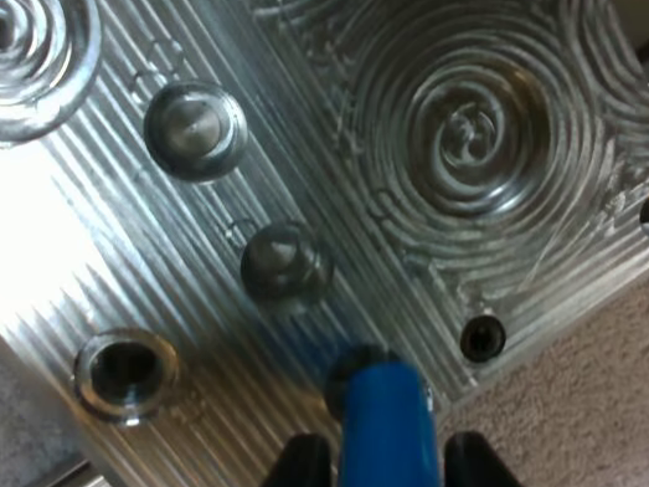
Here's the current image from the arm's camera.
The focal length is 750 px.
**Question:** How far away from the viewer does the surface at (x=338, y=128) sit?
**Answer:** 14.4 cm

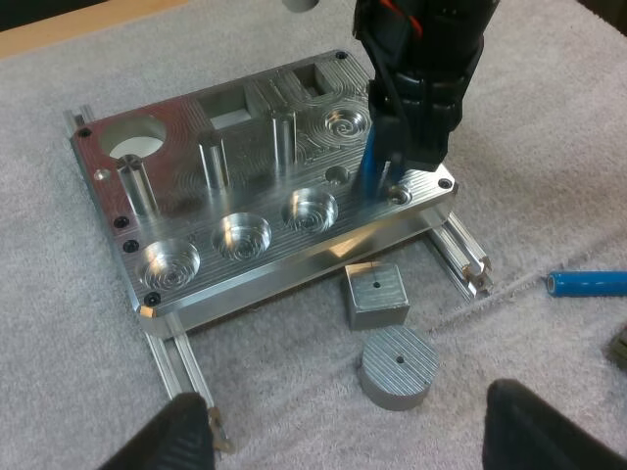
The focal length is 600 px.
**Question:** How far away from the viewer does the surface at (x=150, y=58) sit?
**Answer:** 60.1 cm

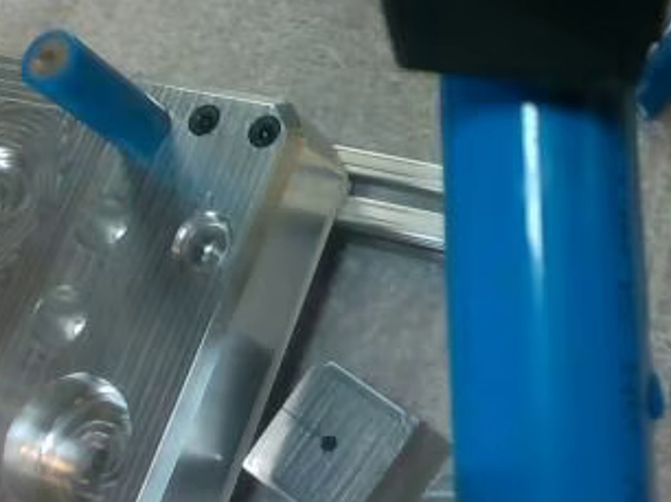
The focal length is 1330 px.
**Question:** How far away from the viewer does the surface at (x=75, y=450) sit?
**Answer:** 38.6 cm

